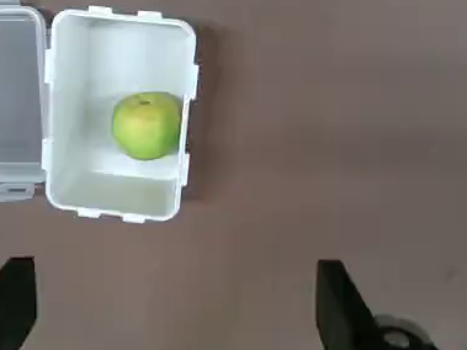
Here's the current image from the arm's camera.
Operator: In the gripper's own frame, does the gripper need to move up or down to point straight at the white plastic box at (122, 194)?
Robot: Down
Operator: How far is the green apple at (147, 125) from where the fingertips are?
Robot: Roughly 352 mm
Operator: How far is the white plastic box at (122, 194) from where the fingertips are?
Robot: Roughly 434 mm
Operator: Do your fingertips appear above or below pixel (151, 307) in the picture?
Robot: Above
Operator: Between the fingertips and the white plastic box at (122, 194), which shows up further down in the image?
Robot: The fingertips
